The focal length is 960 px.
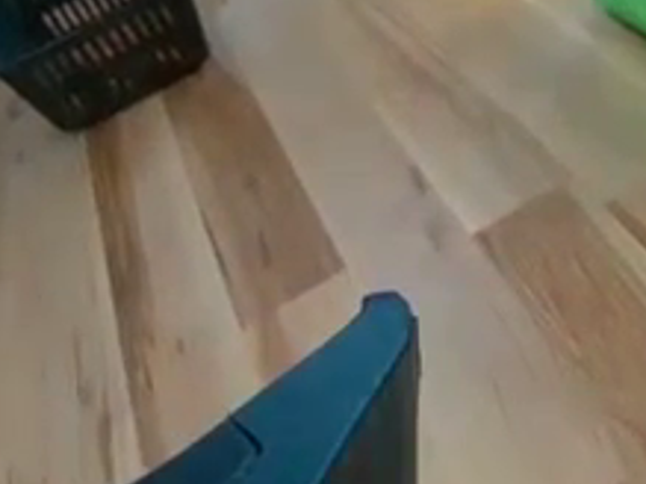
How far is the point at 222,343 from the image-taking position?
1.177 feet

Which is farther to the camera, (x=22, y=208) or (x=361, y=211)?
(x=22, y=208)

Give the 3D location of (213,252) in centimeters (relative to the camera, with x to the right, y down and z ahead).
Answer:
(-4.2, 0.4, 40.2)

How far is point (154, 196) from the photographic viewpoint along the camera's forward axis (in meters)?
0.45

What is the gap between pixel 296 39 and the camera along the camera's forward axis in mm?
512

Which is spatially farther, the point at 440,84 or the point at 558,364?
the point at 440,84

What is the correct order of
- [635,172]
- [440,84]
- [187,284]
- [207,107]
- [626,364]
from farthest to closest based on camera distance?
[207,107], [440,84], [187,284], [635,172], [626,364]

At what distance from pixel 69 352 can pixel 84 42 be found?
0.18 metres

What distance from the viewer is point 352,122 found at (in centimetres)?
43.0

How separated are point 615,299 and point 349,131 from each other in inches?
6.64

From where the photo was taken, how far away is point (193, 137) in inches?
18.80

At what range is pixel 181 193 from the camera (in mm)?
446

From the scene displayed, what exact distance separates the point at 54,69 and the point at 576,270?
0.999ft

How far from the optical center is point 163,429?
0.34 meters

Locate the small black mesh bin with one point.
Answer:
(98, 28)

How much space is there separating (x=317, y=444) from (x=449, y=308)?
25.3 cm

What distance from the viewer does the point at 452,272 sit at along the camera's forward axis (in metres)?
0.33

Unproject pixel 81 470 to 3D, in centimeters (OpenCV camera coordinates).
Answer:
(-7.8, 7.5, 34.2)
